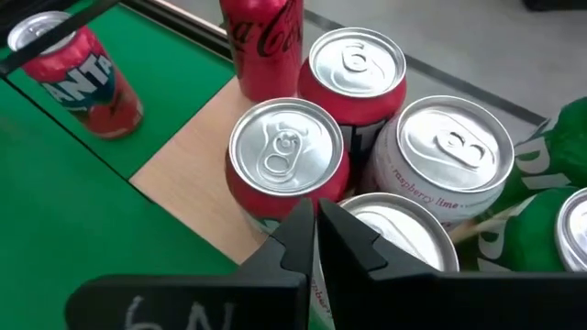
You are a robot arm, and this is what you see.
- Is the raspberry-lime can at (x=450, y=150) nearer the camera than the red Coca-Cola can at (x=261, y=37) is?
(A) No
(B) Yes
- B
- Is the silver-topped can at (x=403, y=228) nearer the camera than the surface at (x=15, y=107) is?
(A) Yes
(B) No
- A
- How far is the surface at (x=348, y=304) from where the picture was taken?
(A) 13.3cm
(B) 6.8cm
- B
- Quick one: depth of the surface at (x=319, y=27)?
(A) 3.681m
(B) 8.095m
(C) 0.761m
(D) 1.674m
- D
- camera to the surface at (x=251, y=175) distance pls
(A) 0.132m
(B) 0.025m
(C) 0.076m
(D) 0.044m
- A
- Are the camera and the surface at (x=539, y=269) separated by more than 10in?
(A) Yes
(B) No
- B
